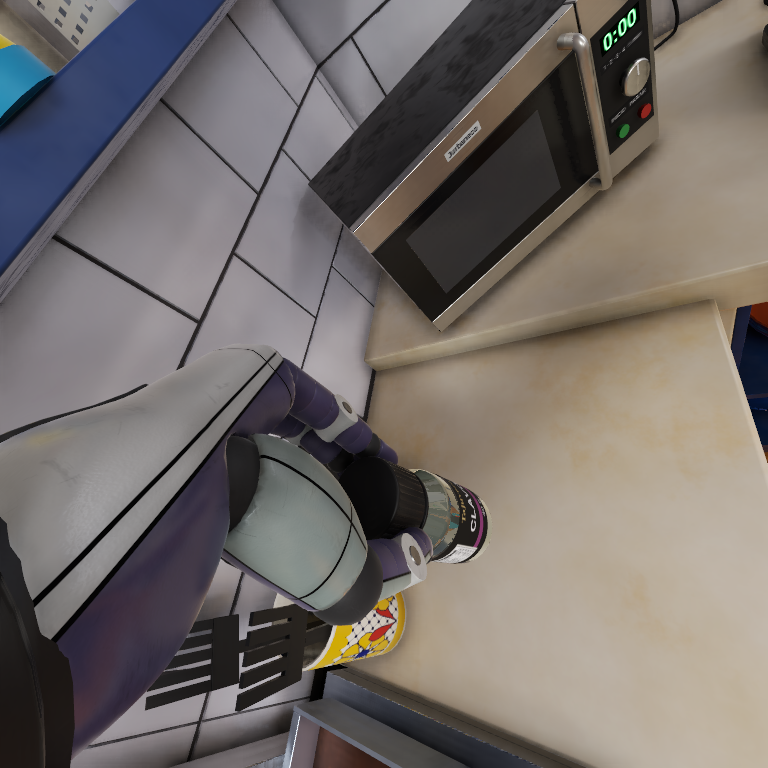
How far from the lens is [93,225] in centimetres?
44.6

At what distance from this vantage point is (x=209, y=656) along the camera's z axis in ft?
1.396

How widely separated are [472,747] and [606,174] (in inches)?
32.59

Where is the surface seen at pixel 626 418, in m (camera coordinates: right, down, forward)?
(0.343, 0.049, 0.507)

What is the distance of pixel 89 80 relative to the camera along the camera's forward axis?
9.63 inches

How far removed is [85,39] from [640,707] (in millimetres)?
819

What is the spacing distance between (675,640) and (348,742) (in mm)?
401

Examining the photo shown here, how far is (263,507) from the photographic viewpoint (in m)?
0.076

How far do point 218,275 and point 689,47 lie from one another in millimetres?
958

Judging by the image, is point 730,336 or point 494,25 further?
point 730,336

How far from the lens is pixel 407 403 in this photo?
76.0 centimetres

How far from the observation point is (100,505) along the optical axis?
0.167ft

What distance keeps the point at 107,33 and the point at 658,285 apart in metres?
0.654

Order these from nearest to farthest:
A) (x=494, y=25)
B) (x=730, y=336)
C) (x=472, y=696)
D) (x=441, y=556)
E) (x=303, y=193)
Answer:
(x=441, y=556)
(x=472, y=696)
(x=494, y=25)
(x=730, y=336)
(x=303, y=193)

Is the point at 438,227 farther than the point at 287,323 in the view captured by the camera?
No

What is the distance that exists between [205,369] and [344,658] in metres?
0.527

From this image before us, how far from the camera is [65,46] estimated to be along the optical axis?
45.8 centimetres

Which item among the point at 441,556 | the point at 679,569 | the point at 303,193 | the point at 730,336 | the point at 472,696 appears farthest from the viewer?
the point at 303,193

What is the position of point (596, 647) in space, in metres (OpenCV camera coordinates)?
(0.250, 0.309, 0.421)

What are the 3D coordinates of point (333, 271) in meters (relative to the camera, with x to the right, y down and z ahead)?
(-0.113, -0.251, 0.800)

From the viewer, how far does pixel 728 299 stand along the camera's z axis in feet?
1.664

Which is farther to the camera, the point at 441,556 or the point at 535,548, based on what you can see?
the point at 535,548

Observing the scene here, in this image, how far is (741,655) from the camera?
356mm
